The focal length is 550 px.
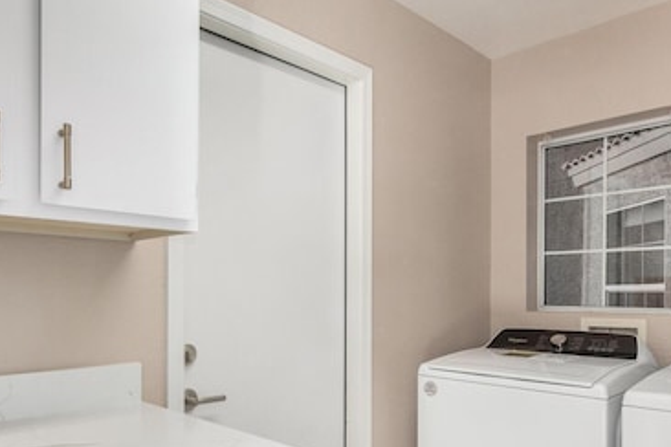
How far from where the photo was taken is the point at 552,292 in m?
2.82

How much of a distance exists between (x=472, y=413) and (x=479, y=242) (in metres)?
1.05

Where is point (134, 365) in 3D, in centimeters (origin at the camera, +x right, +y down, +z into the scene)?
(-55, 39, 143)

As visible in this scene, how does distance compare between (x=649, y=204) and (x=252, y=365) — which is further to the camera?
(x=649, y=204)

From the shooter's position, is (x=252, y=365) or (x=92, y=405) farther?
(x=252, y=365)

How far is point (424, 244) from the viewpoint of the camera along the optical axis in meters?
2.49

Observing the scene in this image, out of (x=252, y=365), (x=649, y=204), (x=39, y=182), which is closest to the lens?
(x=39, y=182)

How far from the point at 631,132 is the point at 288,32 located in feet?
5.56

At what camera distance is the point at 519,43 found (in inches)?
113

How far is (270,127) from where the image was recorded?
6.53 ft

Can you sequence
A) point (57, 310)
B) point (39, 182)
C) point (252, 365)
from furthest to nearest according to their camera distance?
point (252, 365)
point (57, 310)
point (39, 182)

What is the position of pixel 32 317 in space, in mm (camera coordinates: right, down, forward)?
(-742, 231, 1263)

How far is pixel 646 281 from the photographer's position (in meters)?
2.59

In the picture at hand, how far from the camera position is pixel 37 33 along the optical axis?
1061 mm

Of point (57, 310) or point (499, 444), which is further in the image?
point (499, 444)

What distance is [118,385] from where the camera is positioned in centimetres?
139

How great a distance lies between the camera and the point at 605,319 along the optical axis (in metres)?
2.56

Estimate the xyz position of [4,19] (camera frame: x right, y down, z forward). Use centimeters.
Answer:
(-62, -38, 102)

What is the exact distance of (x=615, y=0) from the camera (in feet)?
8.29

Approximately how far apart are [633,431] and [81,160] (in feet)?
5.70

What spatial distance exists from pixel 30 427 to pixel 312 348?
43.3 inches

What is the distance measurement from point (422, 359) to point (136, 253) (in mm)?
1416

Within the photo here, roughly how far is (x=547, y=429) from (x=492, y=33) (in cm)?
182
